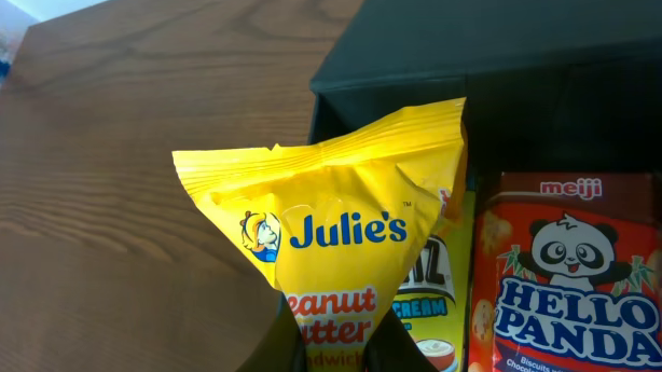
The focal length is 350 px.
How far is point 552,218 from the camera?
15.6 centimetres

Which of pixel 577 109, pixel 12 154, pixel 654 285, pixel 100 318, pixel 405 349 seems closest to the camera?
pixel 405 349

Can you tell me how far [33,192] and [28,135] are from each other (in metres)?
0.114

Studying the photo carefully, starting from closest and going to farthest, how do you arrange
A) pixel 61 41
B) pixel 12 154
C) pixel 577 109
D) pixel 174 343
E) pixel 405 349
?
pixel 405 349 → pixel 577 109 → pixel 174 343 → pixel 12 154 → pixel 61 41

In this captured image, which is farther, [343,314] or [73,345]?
[73,345]

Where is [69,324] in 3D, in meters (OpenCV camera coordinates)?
(-0.253, 0.134, 0.335)

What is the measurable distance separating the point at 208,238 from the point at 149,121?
17.4 cm

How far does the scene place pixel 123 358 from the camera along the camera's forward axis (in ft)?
0.960

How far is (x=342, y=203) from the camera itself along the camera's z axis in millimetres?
81

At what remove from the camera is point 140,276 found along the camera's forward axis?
314mm

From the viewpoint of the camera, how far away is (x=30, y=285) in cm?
38.0

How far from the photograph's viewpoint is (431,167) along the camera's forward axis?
8.6 cm

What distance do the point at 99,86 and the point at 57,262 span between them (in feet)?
0.744

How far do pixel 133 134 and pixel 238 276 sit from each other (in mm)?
229

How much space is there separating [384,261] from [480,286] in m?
0.119

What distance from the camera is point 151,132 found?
1.233ft

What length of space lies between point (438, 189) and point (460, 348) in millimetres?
117

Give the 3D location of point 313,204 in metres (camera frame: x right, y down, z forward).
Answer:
(-0.004, 0.004, 0.083)

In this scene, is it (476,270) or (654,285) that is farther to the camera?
(476,270)

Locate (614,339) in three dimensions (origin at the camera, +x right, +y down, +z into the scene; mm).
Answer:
(109, 59, 134)

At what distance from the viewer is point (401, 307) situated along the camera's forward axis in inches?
7.07

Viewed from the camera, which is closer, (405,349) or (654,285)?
(405,349)

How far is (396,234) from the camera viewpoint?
76 millimetres
